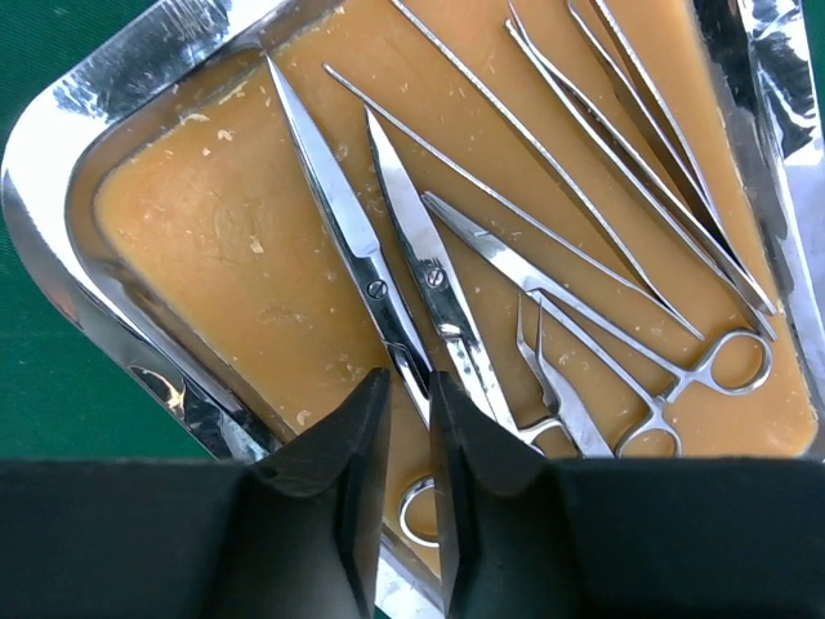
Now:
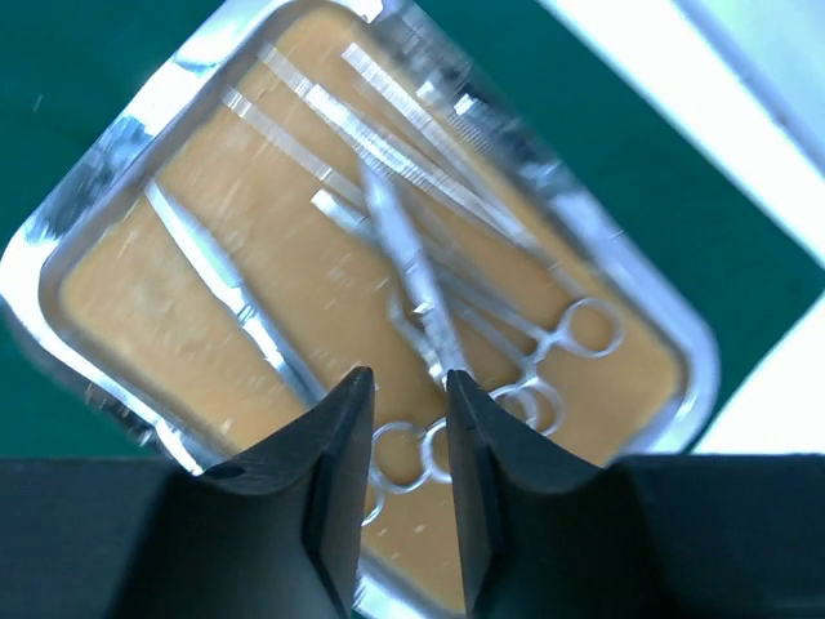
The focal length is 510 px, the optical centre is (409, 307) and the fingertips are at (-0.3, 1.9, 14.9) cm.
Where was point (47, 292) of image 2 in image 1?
[81, 193]
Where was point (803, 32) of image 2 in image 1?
out of view
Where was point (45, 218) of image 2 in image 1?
[96, 82]
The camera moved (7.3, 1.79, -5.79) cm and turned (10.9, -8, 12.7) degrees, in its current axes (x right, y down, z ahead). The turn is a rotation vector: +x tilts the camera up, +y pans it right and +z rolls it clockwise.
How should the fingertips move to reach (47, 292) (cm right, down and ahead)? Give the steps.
Same point in image 1: (81, 193)
Lens distortion: small
Corrected for the turn = (81, 193) rotated by (-10.9, 8, -12.7) degrees = (171, 357)
Shift in x = 171 − 47 = 124 px
Pixels from centre = 171 − 409 = -238 px
Depth = (focal length × move right − pixels from centre × move ahead) ÷ shift = (510 × 7.3 − (-238) × (-5.79)) ÷ 124 = (3723 − 1378.02) ÷ 124 = 2344.98 ÷ 124 = 18.9 cm
Right of the camera ≈ -13.7 cm
Down from the camera ≈ -0.6 cm
From the fingertips = (right, down, depth) − fingertips = (-13.7, -0.6, 18.9) − (-0.3, 1.9, 14.9) = (-13.4, -2.5, 4.0) cm
Would closing now pinch that exact spot? no
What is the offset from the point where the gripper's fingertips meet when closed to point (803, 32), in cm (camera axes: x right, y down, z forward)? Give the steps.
Same point in image 1: out of view, so can't triangulate
Depth by eye ≈ 21.3 cm
Right of the camera ≈ 16.7 cm
Down from the camera ≈ -11.6 cm
From the fingertips = (right, down, depth) − fingertips = (16.7, -11.6, 21.3) − (-0.3, 1.9, 14.9) = (17.0, -13.5, 6.4) cm
Would closing now pinch that exact spot? no
